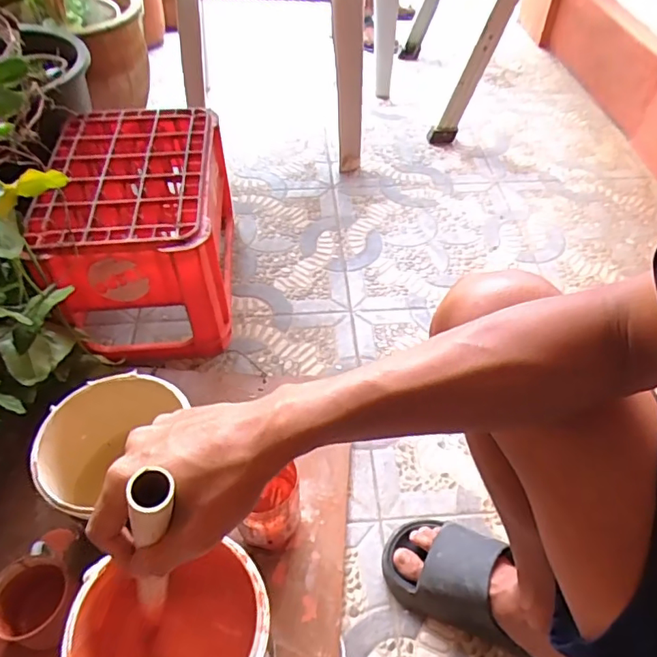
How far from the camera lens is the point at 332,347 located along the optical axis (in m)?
0.948

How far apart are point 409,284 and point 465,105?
0.715 meters

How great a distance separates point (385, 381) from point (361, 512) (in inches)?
20.04

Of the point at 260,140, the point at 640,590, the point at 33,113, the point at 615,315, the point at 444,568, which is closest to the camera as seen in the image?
the point at 615,315

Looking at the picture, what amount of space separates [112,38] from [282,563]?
109.2 centimetres

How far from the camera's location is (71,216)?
32.28 inches

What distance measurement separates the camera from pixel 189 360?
924 millimetres

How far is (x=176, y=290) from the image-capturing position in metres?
0.810

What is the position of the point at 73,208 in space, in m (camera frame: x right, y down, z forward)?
(-0.388, -0.182, 0.819)

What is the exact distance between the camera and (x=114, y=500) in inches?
11.78

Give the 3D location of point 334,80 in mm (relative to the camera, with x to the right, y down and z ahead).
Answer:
(12, -523, 1135)

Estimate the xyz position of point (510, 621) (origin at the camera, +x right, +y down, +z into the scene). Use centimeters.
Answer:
(20.1, 32.4, 59.4)

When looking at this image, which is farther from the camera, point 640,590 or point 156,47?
point 156,47

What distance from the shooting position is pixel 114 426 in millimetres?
711

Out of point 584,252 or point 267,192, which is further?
point 267,192

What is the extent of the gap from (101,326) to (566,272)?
2.951 feet

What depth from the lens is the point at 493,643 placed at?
2.137 feet

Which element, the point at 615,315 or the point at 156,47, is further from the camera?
the point at 156,47

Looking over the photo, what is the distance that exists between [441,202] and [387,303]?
0.340m

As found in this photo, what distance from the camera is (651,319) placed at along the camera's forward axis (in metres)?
0.313

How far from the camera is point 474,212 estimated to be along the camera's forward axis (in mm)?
1194

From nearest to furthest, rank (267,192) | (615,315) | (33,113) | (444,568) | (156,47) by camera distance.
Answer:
(615,315) → (444,568) → (33,113) → (267,192) → (156,47)

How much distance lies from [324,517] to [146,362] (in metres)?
0.399
